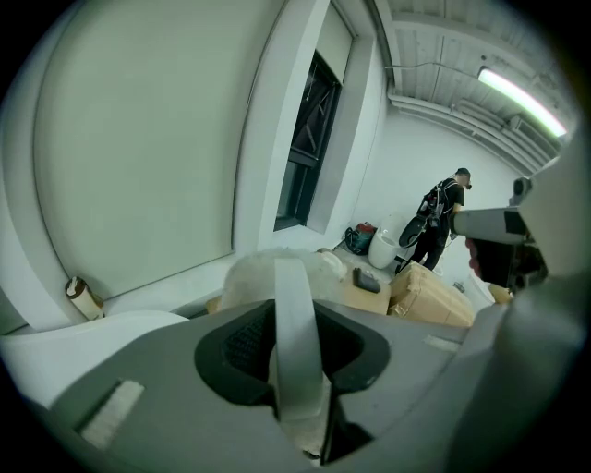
From where the picture was taken, the point at <196, 147> is about 0.4m away.
When the point at <292, 178> and the point at <186, 198> are compared by distance to the camera, the closer is the point at <186, 198>.
The range from the camera to the point at <361, 171> is 1.5m.
